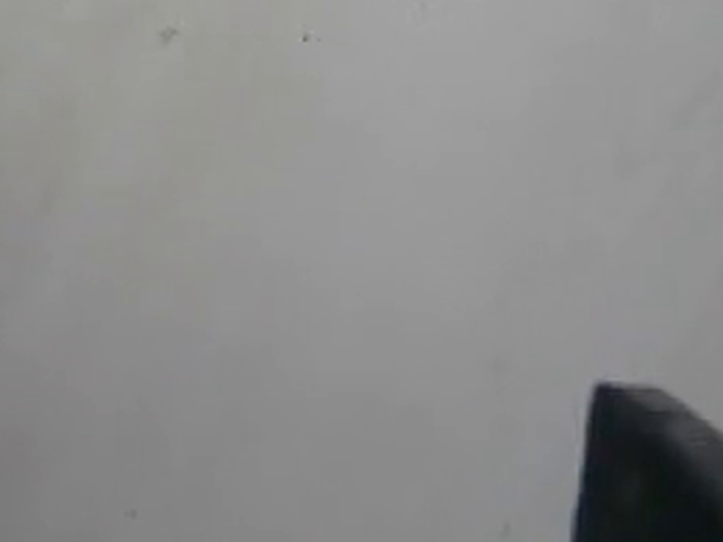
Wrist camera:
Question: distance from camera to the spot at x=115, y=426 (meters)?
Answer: 0.303

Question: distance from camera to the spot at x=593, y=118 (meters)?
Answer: 0.330

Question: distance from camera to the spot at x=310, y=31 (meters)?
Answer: 0.329

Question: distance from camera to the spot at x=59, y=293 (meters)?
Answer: 0.309

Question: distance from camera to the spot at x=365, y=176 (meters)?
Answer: 0.322

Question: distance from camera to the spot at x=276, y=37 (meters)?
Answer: 0.329

